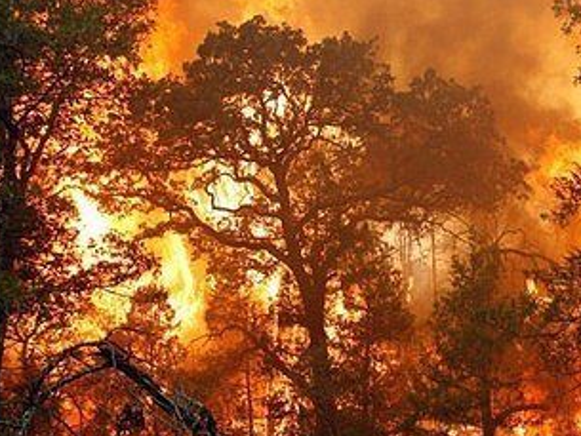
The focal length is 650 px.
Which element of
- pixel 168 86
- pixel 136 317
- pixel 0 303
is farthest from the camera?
pixel 136 317

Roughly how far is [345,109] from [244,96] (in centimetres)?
309

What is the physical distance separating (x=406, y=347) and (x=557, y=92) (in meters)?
17.9

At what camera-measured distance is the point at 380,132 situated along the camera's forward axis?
20324 mm

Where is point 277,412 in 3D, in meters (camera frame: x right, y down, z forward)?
(-0.36, 6.68, 23.18)

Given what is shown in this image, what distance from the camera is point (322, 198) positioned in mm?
21578

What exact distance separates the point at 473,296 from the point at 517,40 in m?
25.3

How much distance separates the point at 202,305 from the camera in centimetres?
3536

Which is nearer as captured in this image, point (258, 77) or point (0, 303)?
point (0, 303)

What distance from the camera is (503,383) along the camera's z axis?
19399 millimetres

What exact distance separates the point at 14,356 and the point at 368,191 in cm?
2021

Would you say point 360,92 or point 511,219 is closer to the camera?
point 360,92

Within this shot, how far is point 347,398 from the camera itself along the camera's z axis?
21216mm

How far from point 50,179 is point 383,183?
10.2 meters

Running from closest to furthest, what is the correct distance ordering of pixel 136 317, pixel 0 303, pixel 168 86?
pixel 0 303
pixel 168 86
pixel 136 317

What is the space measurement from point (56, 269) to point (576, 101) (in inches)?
1143

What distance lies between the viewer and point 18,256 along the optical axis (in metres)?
13.0

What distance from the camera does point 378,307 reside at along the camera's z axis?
22.9m

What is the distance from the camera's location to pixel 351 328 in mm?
23413

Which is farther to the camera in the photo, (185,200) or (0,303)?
(185,200)

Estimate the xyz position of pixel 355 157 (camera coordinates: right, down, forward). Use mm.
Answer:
(2140, -1989, 21068)

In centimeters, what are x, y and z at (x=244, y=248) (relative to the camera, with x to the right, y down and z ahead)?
(-144, 100, 2241)

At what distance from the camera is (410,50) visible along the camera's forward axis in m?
41.4
